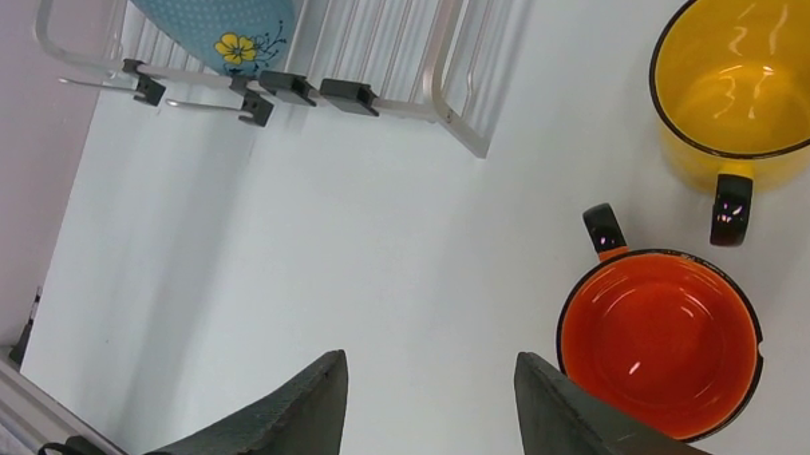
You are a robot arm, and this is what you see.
Q1. To slide the orange mug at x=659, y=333 away from the centre of the photo, which side of it should you push on, left or right?
A1. Left

Q2. When handing tools across in bottom-to-top image order, which of the yellow cup or the orange mug passes over last?
A2. The yellow cup

Q3. To centre the orange mug in the photo, should the camera be panned left or right?
A3. Right

Q4. Counting pixel rows from the top of the image, which of the orange mug or the yellow cup has the higher row index?
A4. The orange mug

